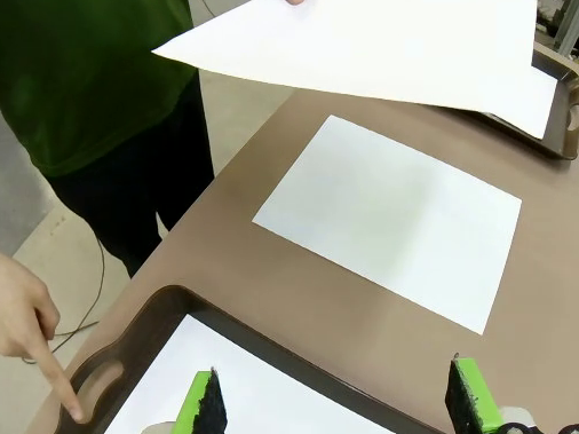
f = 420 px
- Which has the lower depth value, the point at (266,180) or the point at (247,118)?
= point at (266,180)
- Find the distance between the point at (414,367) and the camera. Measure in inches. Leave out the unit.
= 15.6
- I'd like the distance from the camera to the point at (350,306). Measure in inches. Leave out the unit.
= 17.0
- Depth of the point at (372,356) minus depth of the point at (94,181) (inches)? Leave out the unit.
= -8.4
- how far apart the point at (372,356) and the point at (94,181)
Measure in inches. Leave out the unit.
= 19.5
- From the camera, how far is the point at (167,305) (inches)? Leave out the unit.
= 16.2
